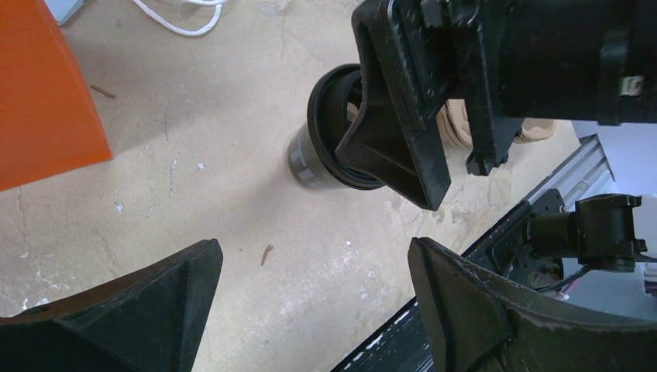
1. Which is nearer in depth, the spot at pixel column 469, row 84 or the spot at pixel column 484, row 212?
The spot at pixel column 469, row 84.
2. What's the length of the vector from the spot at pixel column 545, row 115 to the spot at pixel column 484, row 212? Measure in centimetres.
36 centimeters.
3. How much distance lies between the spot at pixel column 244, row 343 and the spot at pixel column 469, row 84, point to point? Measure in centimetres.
27 centimeters.
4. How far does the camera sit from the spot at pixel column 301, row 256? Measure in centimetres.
33 centimeters.
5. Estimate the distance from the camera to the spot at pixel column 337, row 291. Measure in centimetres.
34 centimeters.
